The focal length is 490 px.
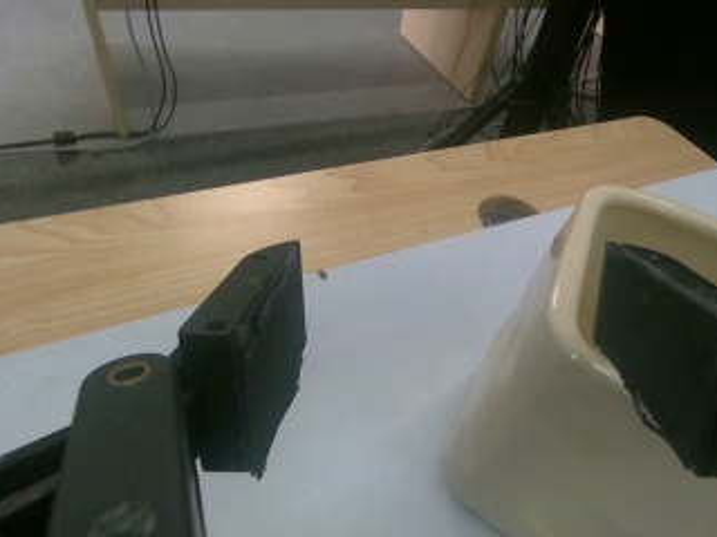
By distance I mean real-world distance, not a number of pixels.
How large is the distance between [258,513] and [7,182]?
1410mm

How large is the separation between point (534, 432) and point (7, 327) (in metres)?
0.23

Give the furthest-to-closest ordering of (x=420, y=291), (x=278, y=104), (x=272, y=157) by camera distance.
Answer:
(x=278, y=104) > (x=272, y=157) > (x=420, y=291)

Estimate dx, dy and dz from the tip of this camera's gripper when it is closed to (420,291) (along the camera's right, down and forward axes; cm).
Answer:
(1.2, 0.6, 14.0)

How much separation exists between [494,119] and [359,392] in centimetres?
141.5

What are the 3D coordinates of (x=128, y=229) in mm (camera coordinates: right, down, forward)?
(-128, -22, 284)

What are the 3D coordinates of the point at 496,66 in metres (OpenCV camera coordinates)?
(0.498, -0.731, 1.705)

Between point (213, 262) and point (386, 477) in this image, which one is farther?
point (213, 262)

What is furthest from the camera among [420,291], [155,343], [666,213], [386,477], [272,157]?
[272,157]

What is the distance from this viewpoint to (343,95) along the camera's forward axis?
1.73 meters

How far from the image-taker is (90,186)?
1289 millimetres

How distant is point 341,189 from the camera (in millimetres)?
328

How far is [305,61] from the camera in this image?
1865mm

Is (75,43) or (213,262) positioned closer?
(213,262)

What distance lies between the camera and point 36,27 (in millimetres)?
1837

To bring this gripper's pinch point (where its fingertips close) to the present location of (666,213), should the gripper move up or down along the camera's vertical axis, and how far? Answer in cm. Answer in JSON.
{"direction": "up", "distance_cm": 2.4}

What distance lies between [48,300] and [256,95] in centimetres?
155.4

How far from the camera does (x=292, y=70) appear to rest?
5.930ft

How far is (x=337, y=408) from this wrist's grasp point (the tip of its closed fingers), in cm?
11.0

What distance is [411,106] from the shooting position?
5.740 feet

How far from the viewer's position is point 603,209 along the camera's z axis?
14.5cm

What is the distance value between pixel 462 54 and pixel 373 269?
1.71 m

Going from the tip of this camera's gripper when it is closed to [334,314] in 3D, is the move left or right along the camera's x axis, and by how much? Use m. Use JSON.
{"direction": "left", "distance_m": 0.031}

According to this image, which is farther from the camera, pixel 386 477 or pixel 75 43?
pixel 75 43

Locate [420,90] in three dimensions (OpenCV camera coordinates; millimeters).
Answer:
(238, -680, 1834)

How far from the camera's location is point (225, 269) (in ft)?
0.89

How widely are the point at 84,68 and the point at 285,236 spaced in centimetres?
177.1
